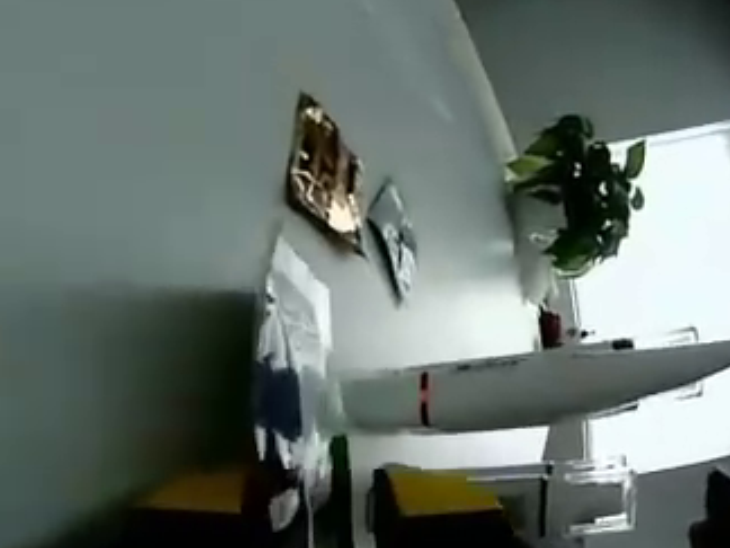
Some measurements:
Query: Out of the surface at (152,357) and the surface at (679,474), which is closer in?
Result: the surface at (152,357)
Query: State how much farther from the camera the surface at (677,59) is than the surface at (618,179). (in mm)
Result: around 1166 millimeters
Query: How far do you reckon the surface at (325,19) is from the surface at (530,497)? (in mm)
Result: around 272 millimeters
